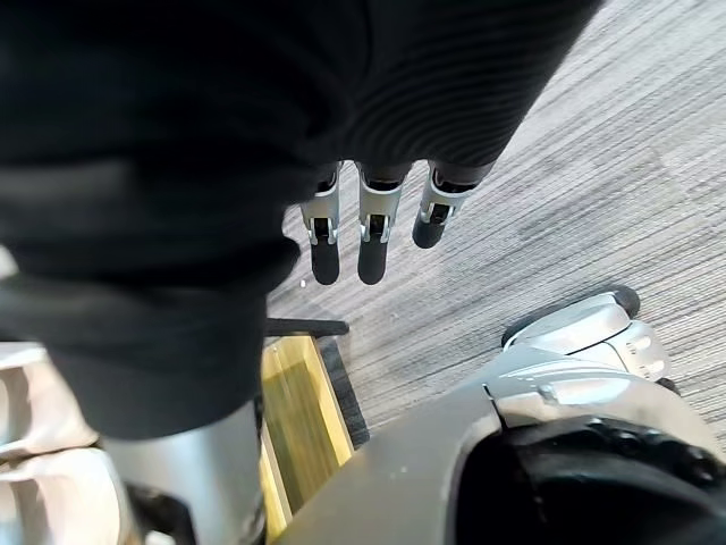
1. So how far away from us is the surface at (20, 283) in this picture?
Options: 0.043 m | 0.018 m | 0.028 m
0.043 m
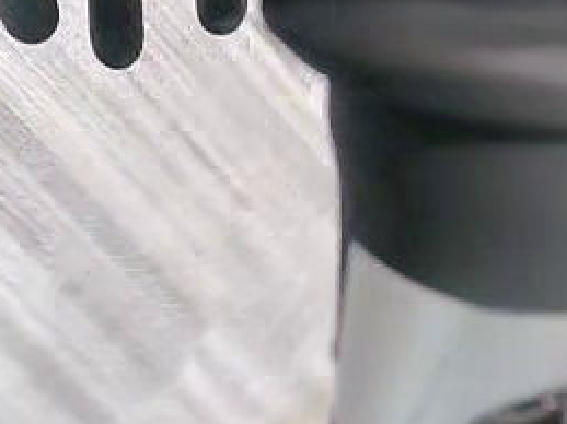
2. So how far away from us is the surface at (22, 199) in this picture?
Options: 1.837 m | 0.551 m | 1.006 m | 0.302 m
0.551 m
